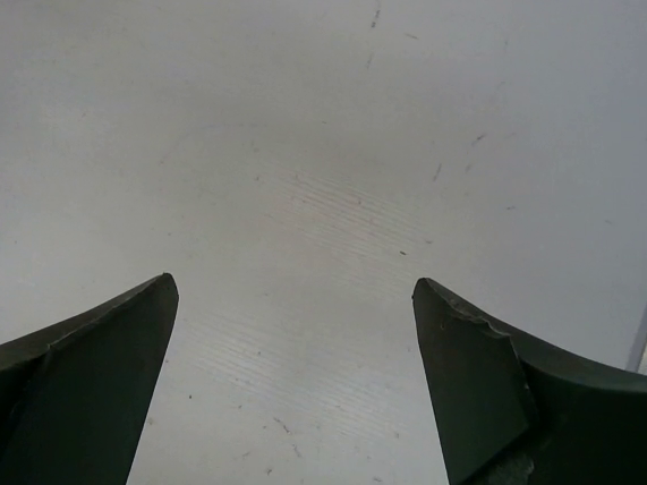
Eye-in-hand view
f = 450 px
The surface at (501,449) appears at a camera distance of 83 mm.
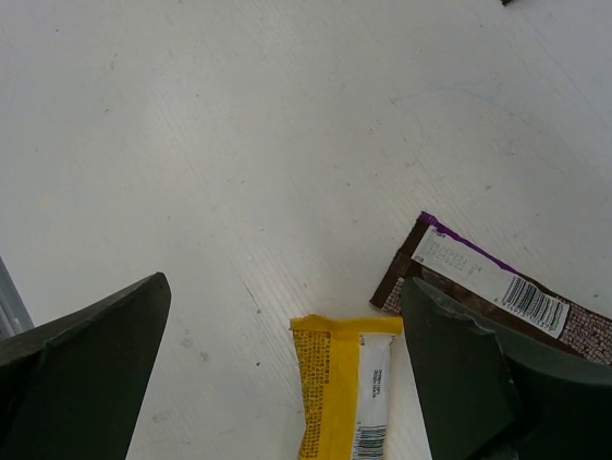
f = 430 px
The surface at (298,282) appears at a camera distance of 268 mm.
